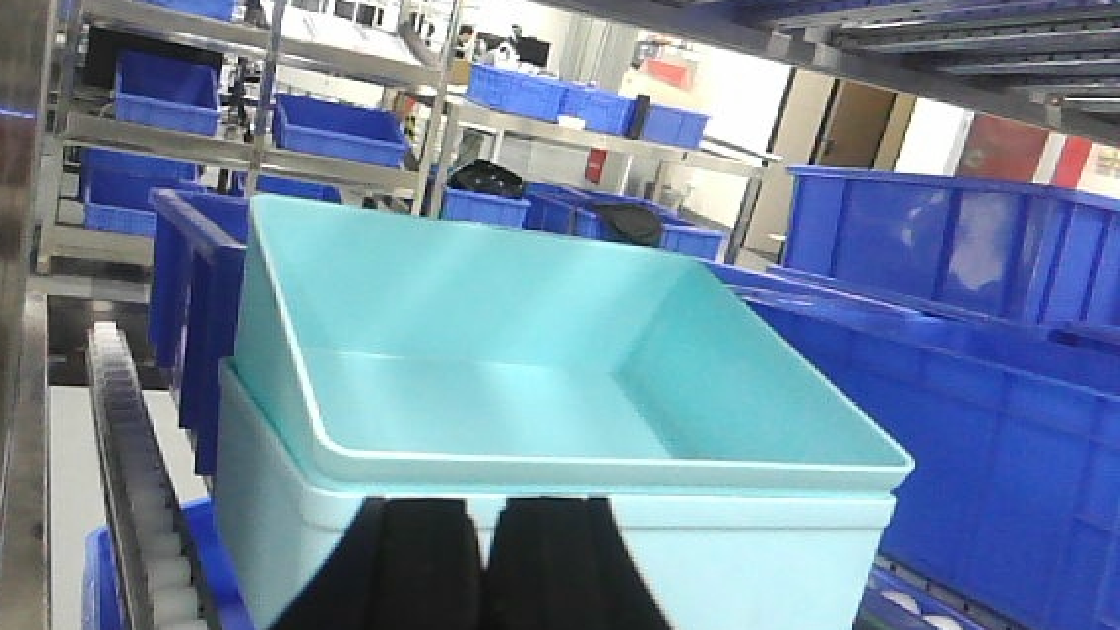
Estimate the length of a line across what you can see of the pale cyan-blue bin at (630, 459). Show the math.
Physical span: about 35.5 cm
Edge pixels: (226, 405), (889, 494)
Span in the image = sqrt((889 - 226)^2 + (494 - 405)^2) = 669 px
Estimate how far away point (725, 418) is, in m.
0.64
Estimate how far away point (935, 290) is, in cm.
122.0
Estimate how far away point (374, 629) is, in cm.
9.4
